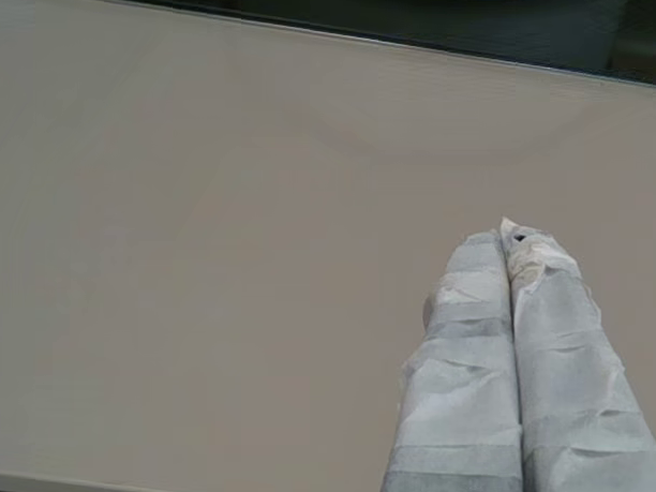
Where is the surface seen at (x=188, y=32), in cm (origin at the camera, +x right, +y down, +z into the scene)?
(-7.2, -11.4, 39.4)

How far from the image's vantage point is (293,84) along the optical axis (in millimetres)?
368

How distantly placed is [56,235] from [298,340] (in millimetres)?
111

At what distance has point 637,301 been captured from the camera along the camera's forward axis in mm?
276

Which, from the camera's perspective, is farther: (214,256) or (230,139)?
(230,139)

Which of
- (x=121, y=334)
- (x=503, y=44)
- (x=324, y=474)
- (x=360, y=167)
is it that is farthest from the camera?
(x=503, y=44)

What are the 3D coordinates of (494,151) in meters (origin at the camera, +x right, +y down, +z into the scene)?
(0.083, -0.047, 0.336)

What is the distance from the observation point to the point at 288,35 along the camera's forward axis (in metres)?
0.394

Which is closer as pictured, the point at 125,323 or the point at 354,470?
the point at 354,470

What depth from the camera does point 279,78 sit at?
37.0 centimetres

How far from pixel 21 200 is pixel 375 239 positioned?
148mm

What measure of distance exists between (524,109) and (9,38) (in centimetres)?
26.7

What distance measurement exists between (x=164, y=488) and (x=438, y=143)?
0.201 m

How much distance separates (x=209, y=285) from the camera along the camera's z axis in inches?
11.17

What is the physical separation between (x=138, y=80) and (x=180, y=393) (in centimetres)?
18.0

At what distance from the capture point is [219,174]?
325 millimetres

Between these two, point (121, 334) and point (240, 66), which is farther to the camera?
point (240, 66)

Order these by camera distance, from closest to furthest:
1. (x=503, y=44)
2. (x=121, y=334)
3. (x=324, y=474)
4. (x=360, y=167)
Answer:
(x=324, y=474), (x=121, y=334), (x=360, y=167), (x=503, y=44)

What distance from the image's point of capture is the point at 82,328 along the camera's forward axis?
27.1 centimetres

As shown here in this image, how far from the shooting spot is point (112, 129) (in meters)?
0.344

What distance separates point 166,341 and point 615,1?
35.1 centimetres

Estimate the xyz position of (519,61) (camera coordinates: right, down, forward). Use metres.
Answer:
(0.109, -0.105, 0.384)

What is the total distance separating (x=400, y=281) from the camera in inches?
11.19
